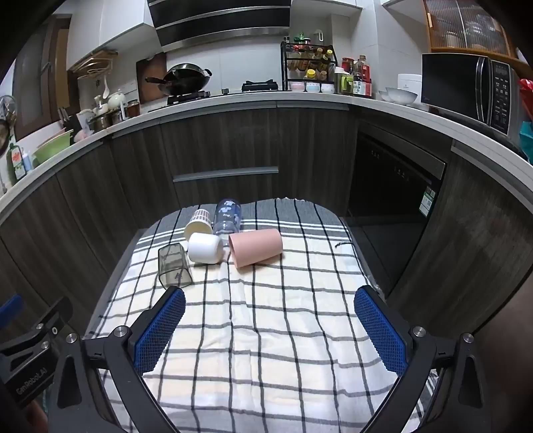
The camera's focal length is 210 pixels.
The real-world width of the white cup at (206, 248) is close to 0.078 meters.
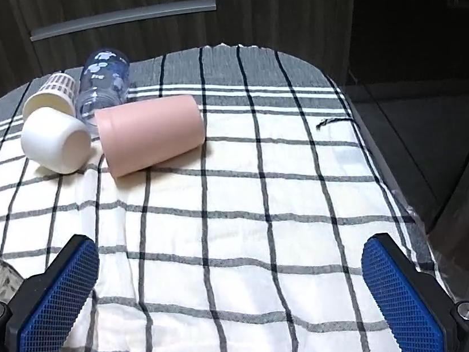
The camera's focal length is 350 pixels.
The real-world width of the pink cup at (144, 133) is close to 0.065 meters.
